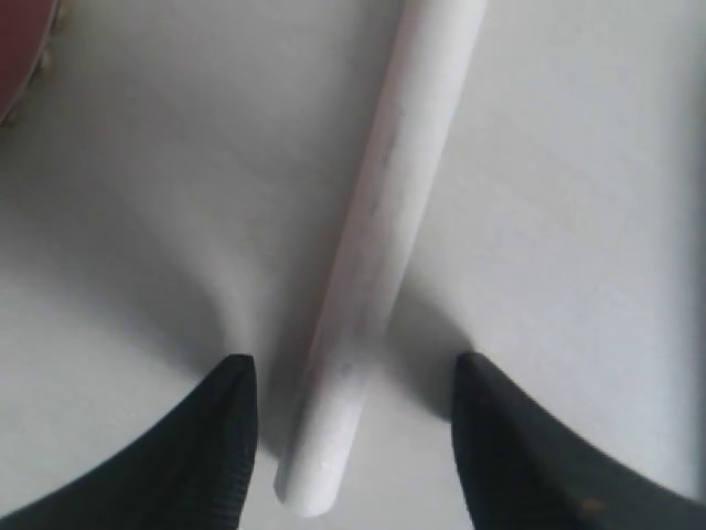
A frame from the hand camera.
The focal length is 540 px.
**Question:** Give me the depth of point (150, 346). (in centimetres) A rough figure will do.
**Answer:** About 13 cm.

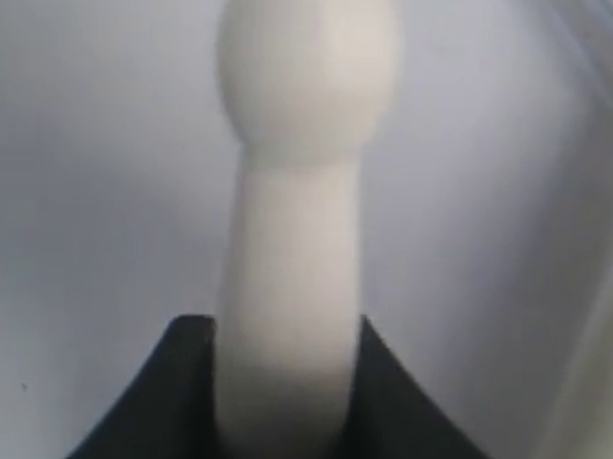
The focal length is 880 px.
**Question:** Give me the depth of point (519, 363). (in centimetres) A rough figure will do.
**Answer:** About 15 cm.

